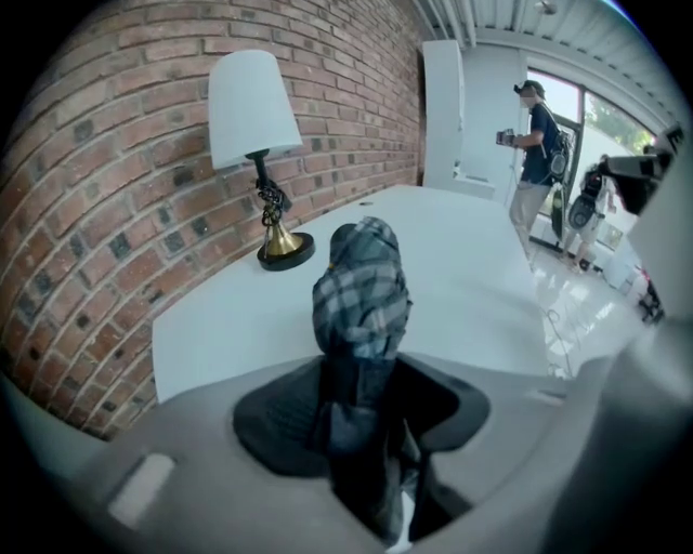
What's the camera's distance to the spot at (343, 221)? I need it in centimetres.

48.2 cm

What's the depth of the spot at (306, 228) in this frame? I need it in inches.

18.0 in

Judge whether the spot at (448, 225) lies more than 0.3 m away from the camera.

yes

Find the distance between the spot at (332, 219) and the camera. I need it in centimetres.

50.2 cm

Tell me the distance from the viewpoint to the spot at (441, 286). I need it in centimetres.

24.7 cm

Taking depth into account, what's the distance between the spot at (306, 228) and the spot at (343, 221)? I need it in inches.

4.4 in

